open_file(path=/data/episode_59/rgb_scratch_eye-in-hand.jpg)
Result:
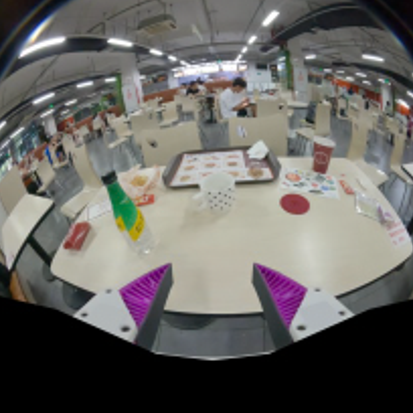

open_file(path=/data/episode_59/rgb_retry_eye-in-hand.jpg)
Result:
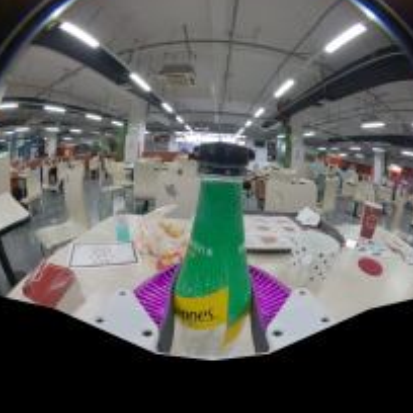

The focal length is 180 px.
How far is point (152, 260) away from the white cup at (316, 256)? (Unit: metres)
~0.305 m

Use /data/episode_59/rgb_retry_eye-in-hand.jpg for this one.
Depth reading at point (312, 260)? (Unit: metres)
~0.237 m

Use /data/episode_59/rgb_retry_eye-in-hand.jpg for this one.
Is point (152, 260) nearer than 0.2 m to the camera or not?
No

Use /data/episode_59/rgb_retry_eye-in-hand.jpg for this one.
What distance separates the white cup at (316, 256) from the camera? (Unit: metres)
~0.233 m

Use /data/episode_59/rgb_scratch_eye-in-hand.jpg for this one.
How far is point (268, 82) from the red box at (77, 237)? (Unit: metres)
~8.117 m

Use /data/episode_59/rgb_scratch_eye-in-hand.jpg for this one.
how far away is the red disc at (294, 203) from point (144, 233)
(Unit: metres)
~0.400 m

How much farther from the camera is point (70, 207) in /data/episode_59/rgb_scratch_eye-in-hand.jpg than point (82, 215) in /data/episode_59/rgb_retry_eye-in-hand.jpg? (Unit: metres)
0.160 m

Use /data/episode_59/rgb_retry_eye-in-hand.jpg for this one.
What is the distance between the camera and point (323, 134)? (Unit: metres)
~6.343 m

